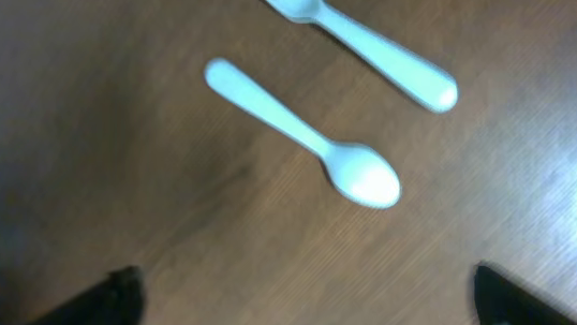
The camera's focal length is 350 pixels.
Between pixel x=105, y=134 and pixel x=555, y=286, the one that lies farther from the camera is pixel x=105, y=134.
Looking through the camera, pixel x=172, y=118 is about 264 millimeters away.
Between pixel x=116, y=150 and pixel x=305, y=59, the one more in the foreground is pixel x=305, y=59.
